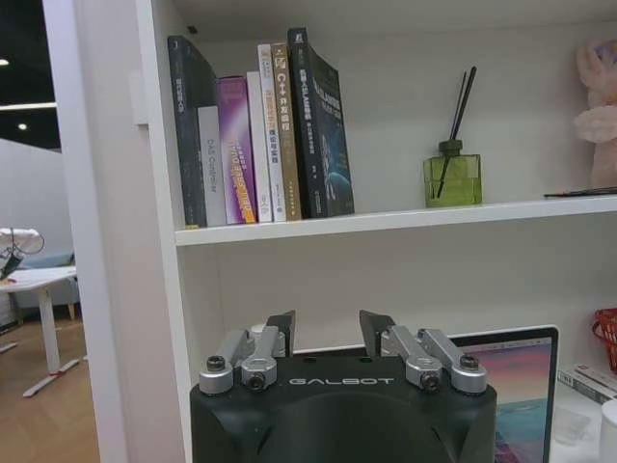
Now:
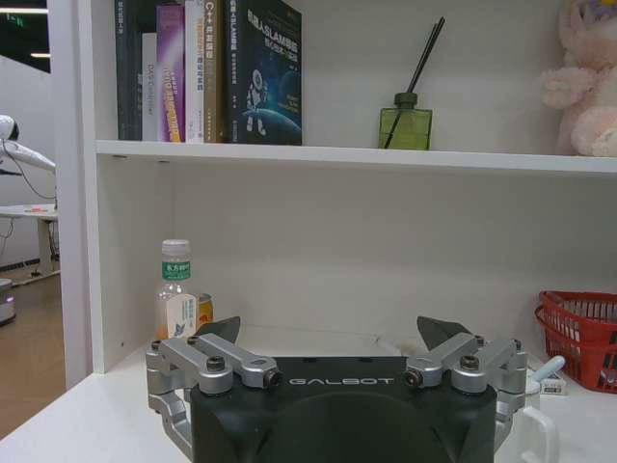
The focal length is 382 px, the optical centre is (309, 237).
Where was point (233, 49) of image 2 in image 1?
[308, 118]
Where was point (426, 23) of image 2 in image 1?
[457, 72]
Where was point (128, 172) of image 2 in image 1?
[193, 256]
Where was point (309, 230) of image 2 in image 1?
[368, 284]
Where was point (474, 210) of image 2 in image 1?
[523, 243]
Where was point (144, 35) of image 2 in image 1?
[199, 109]
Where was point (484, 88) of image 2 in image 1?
[516, 127]
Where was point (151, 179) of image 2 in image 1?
[205, 258]
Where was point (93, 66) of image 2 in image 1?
[165, 151]
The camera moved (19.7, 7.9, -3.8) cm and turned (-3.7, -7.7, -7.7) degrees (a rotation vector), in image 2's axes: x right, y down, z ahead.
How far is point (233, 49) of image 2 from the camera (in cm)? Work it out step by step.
Match in image 1: (308, 118)
Lens distortion: small
Without the rotation = (308, 118) rotated by (3.7, 7.7, 7.7) degrees = (378, 93)
Shift in x = 378 - 233 = 145 px
Pixels from centre = 378 - 309 = 69 px
Depth = (focal length * move right - pixels from centre * move ahead) / shift = (382 * 19.7 - 69 * (-3.8)) / 145 = (7525.4 - (-262.2)) / 145 = 7787.6 / 145 = 53.7 cm
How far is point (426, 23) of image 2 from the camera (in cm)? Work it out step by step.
Match in image 1: (457, 72)
Lens distortion: small
Without the rotation = (457, 72) rotated by (3.7, 7.7, 7.7) degrees = (551, 56)
Shift in x = 551 - 426 = 125 px
Pixels from centre = 551 - 309 = 242 px
Depth = (focal length * move right - pixels from centre * move ahead) / shift = (382 * 19.7 - 242 * (-3.8)) / 125 = (7525.4 - (-919.6)) / 125 = 8445 / 125 = 67.6 cm
